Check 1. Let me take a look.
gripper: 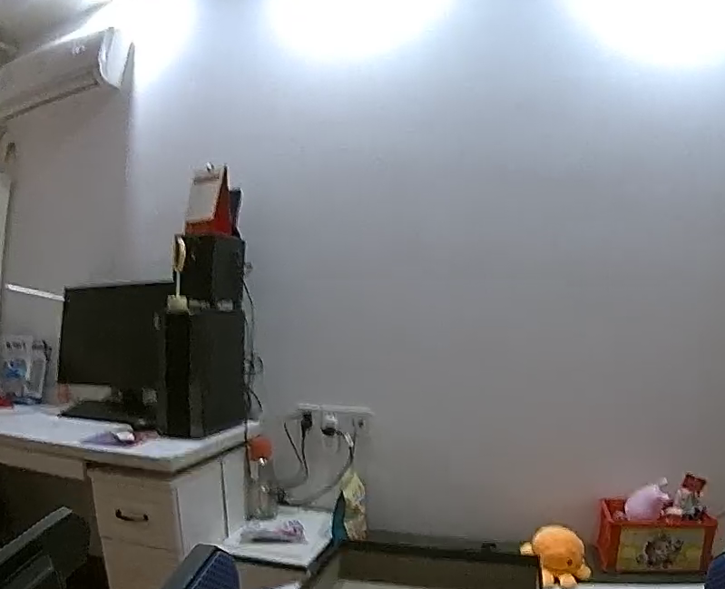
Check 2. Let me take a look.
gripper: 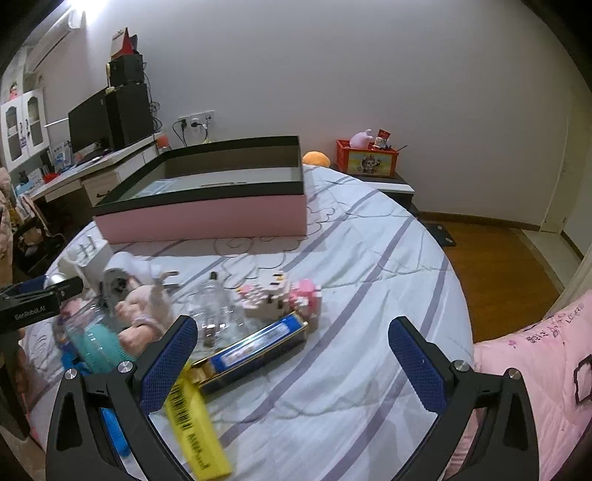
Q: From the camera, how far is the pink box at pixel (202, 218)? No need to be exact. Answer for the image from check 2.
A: Estimated at 0.2 metres.
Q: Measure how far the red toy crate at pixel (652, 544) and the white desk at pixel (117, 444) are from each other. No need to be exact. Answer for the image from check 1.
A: That's roughly 1.5 metres.
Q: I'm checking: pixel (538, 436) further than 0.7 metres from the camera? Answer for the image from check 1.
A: yes
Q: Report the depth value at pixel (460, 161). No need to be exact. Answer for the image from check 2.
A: I'd say 1.2 metres.
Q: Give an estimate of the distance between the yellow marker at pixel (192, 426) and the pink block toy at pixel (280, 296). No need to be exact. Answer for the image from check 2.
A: Best guess: 0.1 metres.
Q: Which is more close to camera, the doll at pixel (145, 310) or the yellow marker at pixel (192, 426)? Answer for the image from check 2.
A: The yellow marker is closest.
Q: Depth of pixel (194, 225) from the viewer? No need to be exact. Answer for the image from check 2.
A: Maybe 0.2 metres.
